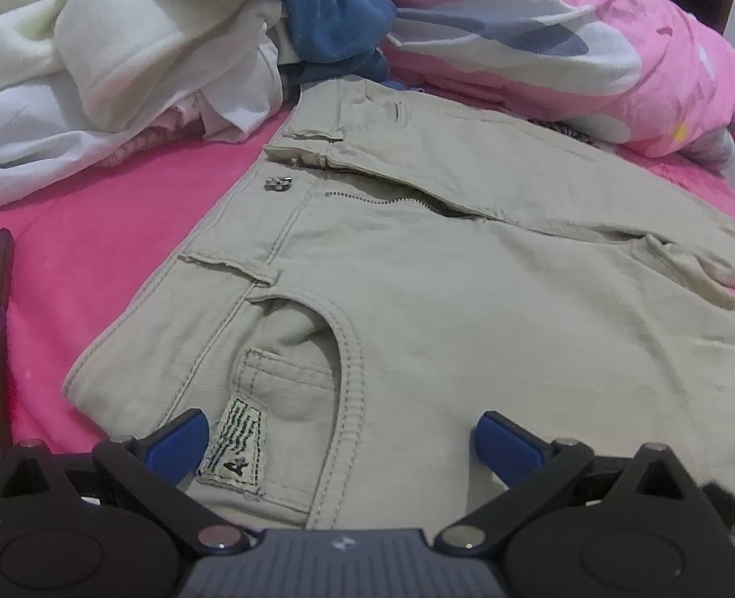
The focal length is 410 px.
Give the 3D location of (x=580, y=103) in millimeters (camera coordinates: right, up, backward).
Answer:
(284, 259, -451)

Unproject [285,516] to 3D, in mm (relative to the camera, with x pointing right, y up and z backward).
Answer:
(-26, -70, -118)

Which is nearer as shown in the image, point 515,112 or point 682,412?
point 682,412

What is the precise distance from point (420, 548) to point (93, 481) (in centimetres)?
7.8

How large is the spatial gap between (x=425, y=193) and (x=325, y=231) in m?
0.087

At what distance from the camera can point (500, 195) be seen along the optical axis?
0.289 meters

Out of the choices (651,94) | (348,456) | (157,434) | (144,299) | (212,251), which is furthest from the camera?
(651,94)

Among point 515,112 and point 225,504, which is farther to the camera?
point 515,112

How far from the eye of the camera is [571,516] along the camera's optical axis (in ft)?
0.209

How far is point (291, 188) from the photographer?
0.249 metres

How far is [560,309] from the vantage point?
0.208 m

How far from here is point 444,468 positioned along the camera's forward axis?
0.136m

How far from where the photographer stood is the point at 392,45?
42.9 centimetres

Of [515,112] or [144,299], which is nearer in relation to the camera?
[144,299]

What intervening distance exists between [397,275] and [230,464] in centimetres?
11.7

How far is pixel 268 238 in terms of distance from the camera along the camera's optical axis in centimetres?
20.2

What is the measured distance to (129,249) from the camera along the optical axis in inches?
7.95

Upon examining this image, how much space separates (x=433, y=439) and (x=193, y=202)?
0.657 ft

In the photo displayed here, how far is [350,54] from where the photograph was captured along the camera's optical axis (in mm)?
380

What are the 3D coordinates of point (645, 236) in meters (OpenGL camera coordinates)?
(0.217, 0.051, -0.267)

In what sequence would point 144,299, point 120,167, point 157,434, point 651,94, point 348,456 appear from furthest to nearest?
point 651,94, point 120,167, point 144,299, point 348,456, point 157,434

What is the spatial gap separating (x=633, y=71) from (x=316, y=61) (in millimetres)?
418

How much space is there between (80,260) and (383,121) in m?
0.282
